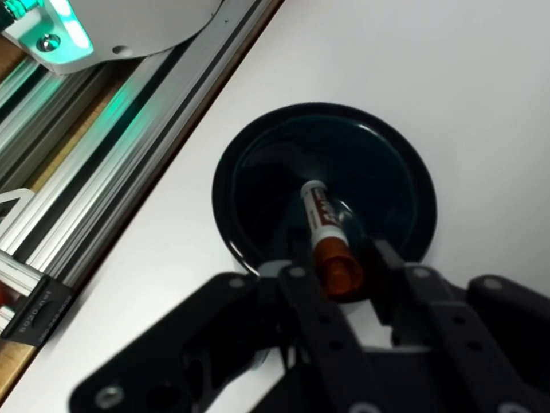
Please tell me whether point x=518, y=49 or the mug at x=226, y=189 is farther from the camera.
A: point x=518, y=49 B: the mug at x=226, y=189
A
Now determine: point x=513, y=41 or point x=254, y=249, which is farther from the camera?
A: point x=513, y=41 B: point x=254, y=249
A
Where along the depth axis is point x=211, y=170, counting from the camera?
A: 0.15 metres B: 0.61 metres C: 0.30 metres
C
